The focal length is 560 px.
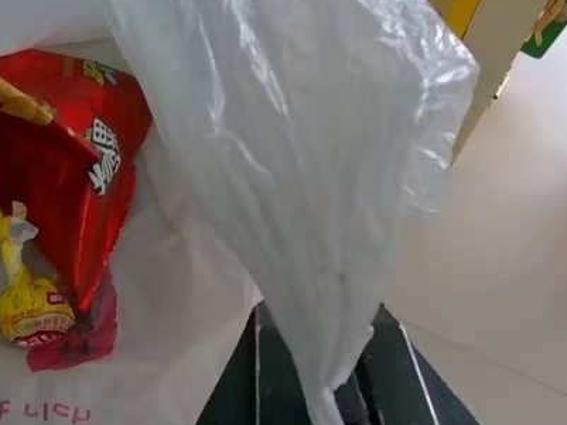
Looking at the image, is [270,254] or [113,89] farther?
[113,89]

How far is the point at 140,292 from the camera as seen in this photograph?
19.3 cm

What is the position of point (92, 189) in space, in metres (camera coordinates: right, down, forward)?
(-0.064, -0.007, 0.184)

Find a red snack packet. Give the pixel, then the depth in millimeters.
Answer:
(36, 122), 176 millimeters

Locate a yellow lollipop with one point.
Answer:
(36, 309)

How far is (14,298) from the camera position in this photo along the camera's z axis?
6.46 inches

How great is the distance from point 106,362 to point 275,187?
0.12m

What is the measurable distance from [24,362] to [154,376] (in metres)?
0.04

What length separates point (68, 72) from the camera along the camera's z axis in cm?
20.2

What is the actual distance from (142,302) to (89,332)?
2.1cm

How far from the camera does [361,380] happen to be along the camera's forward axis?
0.216ft

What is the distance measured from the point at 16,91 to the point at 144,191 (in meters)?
0.06

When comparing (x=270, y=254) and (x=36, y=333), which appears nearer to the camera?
(x=270, y=254)

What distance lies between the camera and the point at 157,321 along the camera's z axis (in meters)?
0.19

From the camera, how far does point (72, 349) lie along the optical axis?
17.3 centimetres

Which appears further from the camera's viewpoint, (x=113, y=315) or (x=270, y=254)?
(x=113, y=315)

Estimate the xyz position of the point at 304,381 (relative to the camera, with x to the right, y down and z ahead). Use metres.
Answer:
(0.003, 0.020, 0.065)

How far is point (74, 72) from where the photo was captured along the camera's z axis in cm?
20.3

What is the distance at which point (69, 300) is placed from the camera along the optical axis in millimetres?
177
